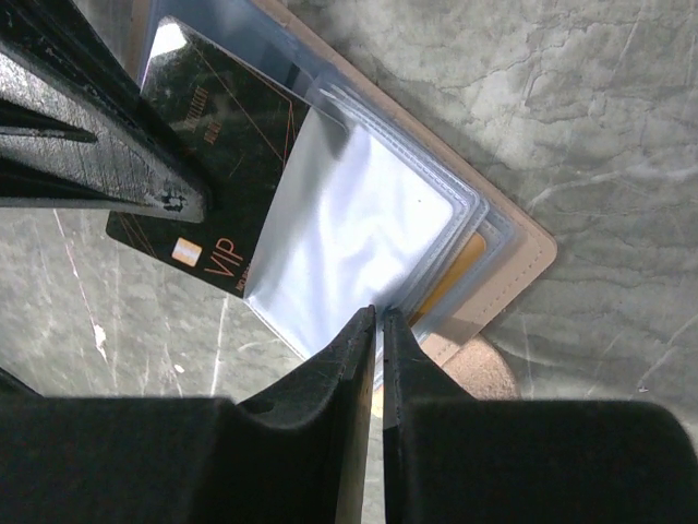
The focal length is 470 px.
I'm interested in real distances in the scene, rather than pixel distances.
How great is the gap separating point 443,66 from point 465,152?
0.90 inches

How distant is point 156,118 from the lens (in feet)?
0.473

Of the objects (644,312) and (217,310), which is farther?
(217,310)

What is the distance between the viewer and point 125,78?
14.1 cm

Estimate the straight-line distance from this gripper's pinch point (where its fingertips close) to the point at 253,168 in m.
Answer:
0.061

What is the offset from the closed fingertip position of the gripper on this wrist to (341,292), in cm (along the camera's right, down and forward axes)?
(-1.2, -0.8, 0.6)

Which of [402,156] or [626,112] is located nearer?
[626,112]

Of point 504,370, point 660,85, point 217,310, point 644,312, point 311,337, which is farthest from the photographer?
point 217,310

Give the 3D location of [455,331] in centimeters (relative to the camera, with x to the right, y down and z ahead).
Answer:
(3.3, 2.1, 14.4)

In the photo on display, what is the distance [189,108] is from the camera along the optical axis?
0.147 meters

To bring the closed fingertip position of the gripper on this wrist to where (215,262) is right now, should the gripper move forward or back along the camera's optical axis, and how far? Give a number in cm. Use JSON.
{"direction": "forward", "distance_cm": 2.3}

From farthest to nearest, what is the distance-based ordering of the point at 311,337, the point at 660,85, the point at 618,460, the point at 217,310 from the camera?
the point at 217,310 → the point at 311,337 → the point at 660,85 → the point at 618,460

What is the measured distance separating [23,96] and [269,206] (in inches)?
2.73

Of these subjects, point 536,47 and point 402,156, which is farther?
point 402,156

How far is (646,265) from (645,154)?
0.027 m

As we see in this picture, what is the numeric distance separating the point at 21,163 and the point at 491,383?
0.506ft

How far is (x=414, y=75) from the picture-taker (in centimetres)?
12.5

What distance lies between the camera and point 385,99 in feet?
0.434

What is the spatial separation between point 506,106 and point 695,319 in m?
0.070

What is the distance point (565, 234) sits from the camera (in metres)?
0.118

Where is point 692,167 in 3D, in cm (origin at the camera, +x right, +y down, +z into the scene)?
(7.5, -2.1, 9.5)

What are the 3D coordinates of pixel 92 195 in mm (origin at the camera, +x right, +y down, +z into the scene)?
(-77, -20, 150)

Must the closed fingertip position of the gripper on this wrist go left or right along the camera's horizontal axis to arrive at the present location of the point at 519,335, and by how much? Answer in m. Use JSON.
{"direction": "right", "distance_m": 0.042}

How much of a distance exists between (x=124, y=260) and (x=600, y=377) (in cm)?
23.4

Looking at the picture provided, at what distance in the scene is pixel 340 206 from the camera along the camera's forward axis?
14.4cm

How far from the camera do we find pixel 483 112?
0.118 meters

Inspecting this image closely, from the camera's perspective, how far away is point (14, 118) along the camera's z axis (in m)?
0.135
